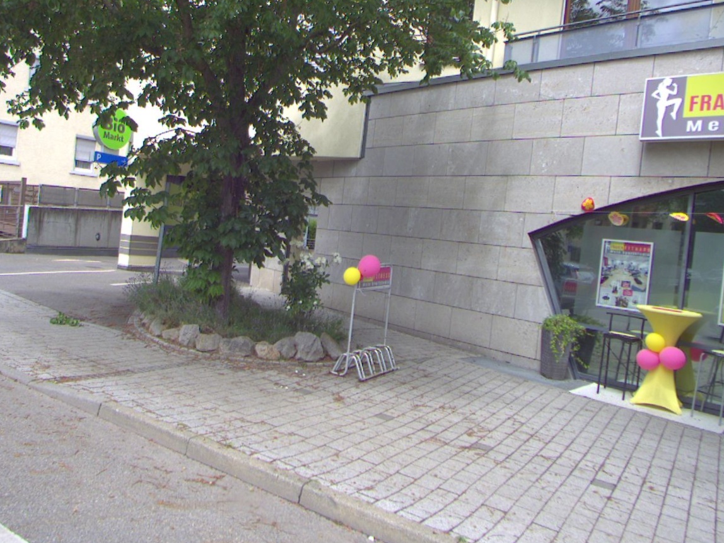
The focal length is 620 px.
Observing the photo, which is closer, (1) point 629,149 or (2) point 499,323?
(1) point 629,149

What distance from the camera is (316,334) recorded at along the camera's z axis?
331 inches

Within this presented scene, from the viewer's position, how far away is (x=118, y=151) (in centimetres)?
1510

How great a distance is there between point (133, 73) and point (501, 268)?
5.85 metres

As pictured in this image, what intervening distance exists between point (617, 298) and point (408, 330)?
3418mm

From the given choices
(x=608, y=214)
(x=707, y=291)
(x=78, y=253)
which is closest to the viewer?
(x=707, y=291)

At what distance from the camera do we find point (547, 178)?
915cm

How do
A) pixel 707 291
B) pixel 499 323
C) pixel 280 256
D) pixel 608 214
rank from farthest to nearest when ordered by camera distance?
pixel 499 323 > pixel 608 214 > pixel 707 291 > pixel 280 256

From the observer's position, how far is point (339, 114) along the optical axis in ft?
40.0

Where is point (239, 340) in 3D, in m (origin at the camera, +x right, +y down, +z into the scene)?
(-1.50, 0.81, 7.50)

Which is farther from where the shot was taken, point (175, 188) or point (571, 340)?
point (175, 188)

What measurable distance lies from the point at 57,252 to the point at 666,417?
1570 cm

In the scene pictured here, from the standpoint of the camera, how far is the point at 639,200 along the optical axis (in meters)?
8.50

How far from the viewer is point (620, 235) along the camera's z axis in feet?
28.3

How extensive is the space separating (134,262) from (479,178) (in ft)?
32.2

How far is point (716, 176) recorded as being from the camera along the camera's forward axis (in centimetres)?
783

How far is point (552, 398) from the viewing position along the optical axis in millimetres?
7571

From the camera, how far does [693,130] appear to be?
7.80 metres

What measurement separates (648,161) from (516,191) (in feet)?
5.92

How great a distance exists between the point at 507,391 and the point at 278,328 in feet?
9.71

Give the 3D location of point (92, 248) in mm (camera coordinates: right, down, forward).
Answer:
(-8438, -681, 18661)

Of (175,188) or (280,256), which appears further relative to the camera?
(175,188)

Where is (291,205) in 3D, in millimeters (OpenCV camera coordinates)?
(-874, -783, 7533)
